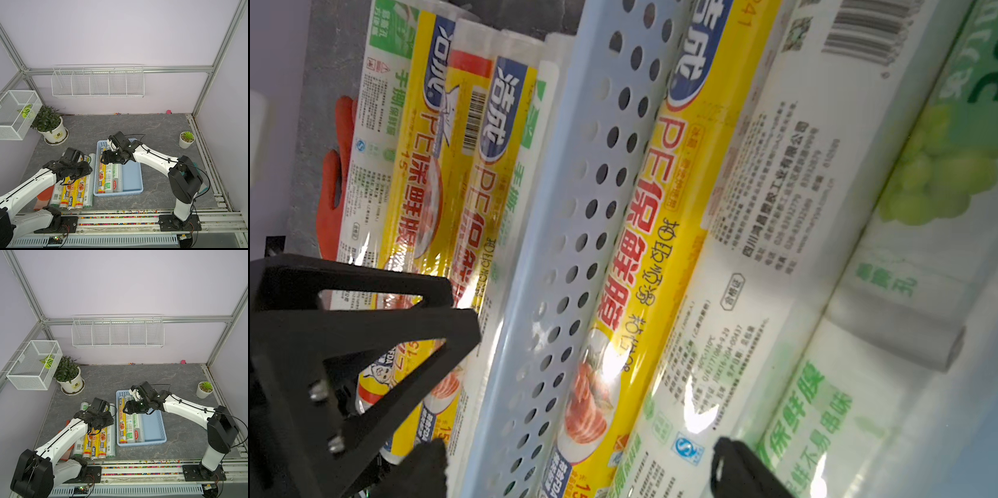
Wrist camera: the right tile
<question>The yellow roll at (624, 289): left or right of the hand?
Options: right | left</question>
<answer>right</answer>
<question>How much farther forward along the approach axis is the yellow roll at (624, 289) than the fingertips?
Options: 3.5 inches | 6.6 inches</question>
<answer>3.5 inches</answer>
